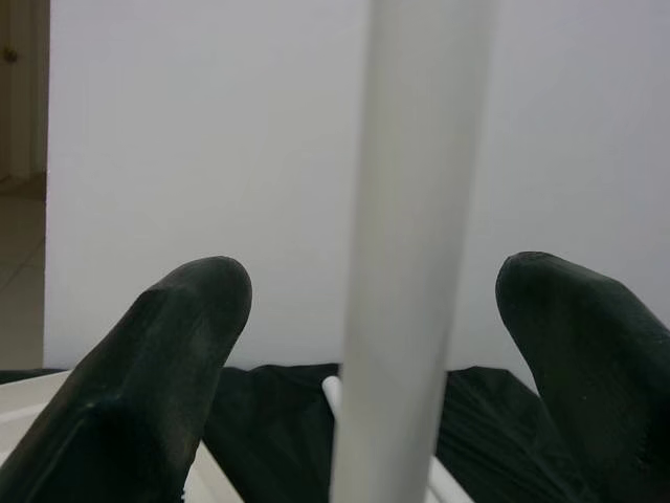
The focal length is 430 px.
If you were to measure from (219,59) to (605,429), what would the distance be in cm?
44.8

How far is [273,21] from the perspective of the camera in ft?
1.382

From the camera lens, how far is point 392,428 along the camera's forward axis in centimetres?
10.7

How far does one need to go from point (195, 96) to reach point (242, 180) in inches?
3.86

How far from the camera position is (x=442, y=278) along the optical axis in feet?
0.353

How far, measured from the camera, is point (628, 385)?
6.0cm

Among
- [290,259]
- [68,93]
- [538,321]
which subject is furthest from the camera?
[290,259]

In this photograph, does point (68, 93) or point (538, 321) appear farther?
point (68, 93)

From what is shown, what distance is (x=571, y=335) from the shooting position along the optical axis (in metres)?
0.073

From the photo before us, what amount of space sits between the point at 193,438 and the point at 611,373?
2.72 inches

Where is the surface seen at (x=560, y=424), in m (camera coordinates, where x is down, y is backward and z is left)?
(0.033, -0.078, -0.042)

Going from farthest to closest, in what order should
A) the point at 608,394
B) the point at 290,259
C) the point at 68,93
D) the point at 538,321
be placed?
1. the point at 290,259
2. the point at 68,93
3. the point at 538,321
4. the point at 608,394

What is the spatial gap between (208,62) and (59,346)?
351 mm

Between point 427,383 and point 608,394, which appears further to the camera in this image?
point 427,383

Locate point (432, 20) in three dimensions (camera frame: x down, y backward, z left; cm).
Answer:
(-4.9, -8.9, -2.0)

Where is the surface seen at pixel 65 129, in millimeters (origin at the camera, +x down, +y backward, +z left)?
(-117, -401, 265)

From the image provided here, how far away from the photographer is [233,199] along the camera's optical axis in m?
0.473

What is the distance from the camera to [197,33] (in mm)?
406

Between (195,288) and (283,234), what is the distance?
43.2 centimetres

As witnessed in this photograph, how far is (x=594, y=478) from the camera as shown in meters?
0.068

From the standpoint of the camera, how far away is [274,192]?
48.5cm

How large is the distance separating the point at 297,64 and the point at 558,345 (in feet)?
1.419

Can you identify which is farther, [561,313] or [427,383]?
[427,383]
